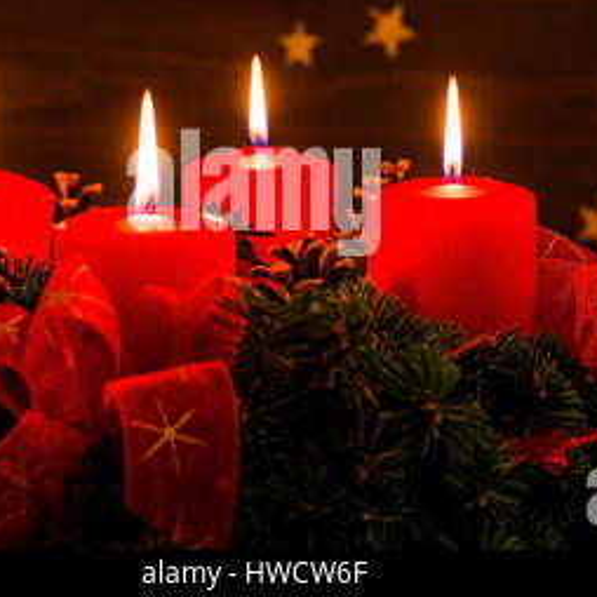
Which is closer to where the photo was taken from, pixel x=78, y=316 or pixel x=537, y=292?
pixel x=78, y=316

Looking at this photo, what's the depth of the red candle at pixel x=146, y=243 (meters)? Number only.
0.766

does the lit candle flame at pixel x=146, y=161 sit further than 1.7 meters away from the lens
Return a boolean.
False

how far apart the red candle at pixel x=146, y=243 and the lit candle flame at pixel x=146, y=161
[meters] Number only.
0.058

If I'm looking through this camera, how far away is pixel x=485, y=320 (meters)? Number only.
0.833

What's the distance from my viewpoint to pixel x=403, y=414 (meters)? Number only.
0.724

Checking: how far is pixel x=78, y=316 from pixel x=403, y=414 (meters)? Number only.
0.126

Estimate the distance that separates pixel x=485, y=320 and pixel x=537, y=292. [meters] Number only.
0.042

